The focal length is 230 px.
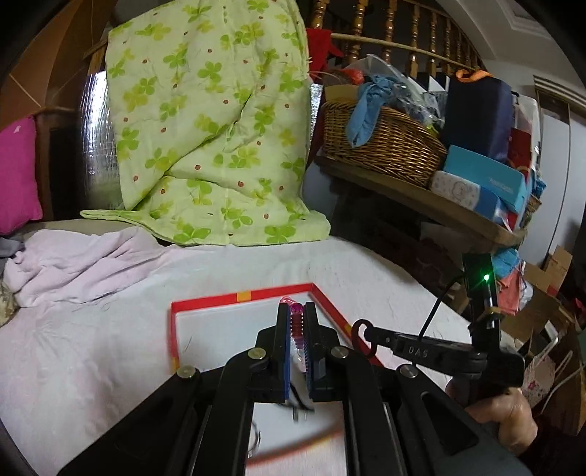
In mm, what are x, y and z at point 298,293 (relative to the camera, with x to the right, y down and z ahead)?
(11, 82, 431)

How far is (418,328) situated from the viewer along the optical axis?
401 mm

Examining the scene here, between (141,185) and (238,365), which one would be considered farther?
(141,185)

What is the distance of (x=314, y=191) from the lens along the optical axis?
106.9 centimetres

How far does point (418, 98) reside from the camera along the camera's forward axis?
1.620 feet

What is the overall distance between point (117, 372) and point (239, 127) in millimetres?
826

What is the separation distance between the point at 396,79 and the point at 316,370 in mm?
777

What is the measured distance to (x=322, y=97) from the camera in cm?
76.7

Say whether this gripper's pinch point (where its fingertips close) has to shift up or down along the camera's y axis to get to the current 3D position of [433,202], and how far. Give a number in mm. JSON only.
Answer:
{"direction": "up", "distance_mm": 162}

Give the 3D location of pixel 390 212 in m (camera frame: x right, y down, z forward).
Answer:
(0.471, -0.188, 0.997)

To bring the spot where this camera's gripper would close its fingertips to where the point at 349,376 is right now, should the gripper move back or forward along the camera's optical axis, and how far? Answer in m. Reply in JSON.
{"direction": "back", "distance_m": 0.067}

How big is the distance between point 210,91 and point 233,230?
0.505 meters

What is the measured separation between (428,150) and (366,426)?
80.8 cm

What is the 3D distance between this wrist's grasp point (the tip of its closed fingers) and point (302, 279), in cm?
37.6

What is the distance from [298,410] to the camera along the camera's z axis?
0.228 metres

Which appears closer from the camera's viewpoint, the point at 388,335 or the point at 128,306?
the point at 388,335

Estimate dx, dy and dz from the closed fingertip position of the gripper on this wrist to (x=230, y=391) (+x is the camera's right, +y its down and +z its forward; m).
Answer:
(-0.018, 0.007, -0.074)

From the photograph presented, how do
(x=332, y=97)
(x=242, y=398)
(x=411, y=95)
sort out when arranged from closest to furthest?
(x=242, y=398) < (x=411, y=95) < (x=332, y=97)

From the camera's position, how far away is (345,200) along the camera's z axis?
44.08 inches

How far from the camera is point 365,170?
0.708m

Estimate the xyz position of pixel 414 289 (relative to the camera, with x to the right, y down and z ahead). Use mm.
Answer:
(328, 104, 540)

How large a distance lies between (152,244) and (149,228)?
2.53 inches

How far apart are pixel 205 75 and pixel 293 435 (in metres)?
0.948

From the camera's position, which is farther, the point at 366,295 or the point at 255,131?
the point at 255,131

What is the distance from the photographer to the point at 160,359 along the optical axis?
10.00 inches

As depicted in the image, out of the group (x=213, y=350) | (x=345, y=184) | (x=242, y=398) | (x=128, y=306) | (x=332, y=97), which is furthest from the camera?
(x=345, y=184)

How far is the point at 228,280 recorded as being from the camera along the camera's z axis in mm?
457
